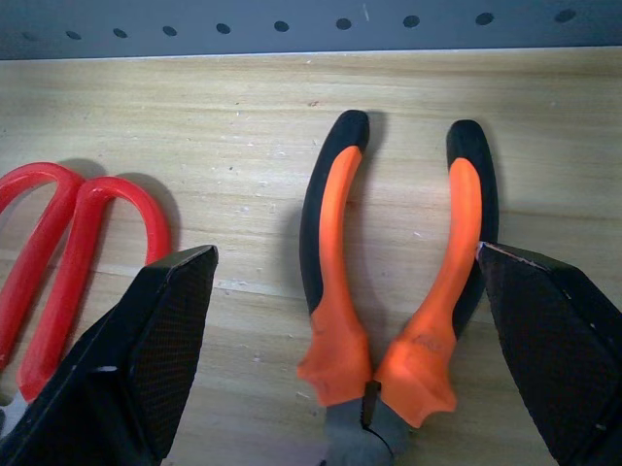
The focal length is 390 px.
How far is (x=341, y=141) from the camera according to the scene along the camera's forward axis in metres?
0.132

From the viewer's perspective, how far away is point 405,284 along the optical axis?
12.5 cm

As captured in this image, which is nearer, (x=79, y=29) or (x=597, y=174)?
(x=597, y=174)

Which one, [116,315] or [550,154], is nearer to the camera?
[116,315]

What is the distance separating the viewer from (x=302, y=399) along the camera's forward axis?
0.121 m

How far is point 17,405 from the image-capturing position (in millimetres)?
130

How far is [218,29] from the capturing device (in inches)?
6.26

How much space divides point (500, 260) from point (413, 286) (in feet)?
0.123

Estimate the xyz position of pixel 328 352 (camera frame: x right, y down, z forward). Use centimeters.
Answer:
(0.6, 3.5, 11.2)

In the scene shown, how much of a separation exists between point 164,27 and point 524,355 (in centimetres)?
17.6

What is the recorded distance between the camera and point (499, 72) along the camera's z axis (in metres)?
0.144

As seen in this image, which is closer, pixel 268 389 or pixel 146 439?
pixel 146 439

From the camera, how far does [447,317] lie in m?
0.108

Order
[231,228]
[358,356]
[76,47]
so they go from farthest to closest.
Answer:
[76,47] > [231,228] > [358,356]

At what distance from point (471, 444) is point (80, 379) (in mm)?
102

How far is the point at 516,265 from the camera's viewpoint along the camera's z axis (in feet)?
0.273

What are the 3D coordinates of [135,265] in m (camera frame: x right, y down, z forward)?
(-0.065, 0.013, 0.145)

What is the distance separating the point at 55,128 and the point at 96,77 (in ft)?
0.101

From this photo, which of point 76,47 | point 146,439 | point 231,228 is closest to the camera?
point 146,439

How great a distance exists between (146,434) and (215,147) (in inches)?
4.55

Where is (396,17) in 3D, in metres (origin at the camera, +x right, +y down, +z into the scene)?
(0.033, -0.081, 0.143)

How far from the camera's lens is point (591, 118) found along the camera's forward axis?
0.131 m

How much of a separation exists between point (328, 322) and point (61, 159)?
0.141 m
